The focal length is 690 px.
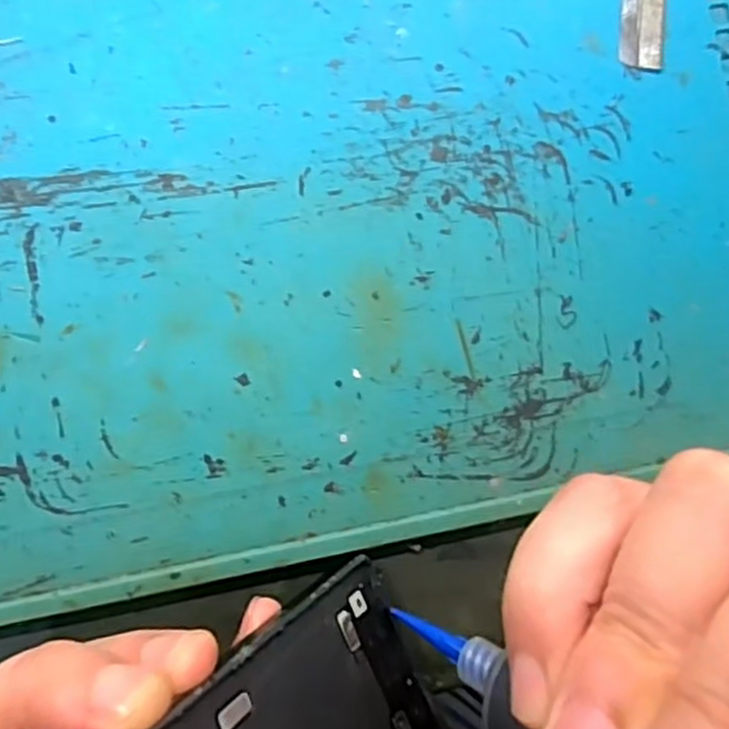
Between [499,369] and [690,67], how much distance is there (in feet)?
0.354

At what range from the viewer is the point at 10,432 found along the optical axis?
17.8 cm

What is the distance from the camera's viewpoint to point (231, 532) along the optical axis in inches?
7.36

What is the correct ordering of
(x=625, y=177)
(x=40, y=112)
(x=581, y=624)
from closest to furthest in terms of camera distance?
(x=581, y=624) < (x=40, y=112) < (x=625, y=177)

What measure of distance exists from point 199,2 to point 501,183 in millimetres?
99

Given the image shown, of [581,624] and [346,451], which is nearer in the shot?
[581,624]

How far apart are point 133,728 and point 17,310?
0.106 metres

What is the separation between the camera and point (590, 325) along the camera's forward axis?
0.200m

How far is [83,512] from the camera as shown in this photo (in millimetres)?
181

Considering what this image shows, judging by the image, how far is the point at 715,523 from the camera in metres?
0.115

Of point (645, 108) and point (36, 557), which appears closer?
point (36, 557)

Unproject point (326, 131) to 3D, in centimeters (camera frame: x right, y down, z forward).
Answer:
(-1.1, -6.6, 18.8)

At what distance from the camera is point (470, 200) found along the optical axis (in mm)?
194

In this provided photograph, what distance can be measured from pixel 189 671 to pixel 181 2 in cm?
16.6

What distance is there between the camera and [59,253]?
0.585ft

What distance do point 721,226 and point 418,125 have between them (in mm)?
94

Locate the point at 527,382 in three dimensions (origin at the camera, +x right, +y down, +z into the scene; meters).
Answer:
(0.045, 0.003, 0.197)

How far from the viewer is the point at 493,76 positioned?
7.64 inches

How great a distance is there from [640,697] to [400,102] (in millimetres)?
150

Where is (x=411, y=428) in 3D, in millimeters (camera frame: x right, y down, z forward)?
(13, 16, 192)

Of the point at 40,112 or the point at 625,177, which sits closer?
the point at 40,112

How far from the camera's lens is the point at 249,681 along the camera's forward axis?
0.147 metres

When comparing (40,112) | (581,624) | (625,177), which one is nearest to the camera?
(581,624)
